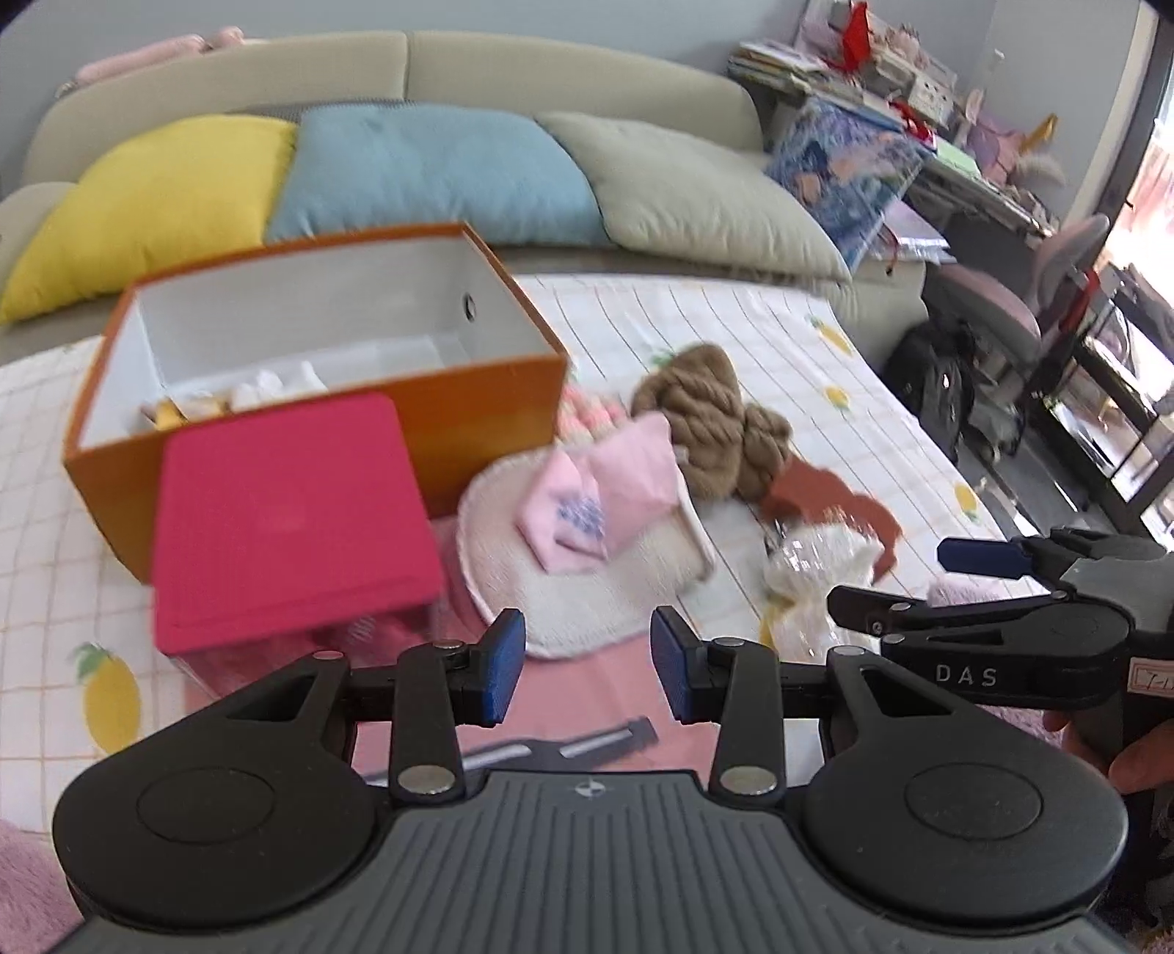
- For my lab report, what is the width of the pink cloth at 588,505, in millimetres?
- About 69 mm
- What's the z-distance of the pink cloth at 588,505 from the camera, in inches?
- About 13.0 in
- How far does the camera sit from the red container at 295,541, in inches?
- About 7.3 in
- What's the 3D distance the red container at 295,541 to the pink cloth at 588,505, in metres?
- About 0.181 m
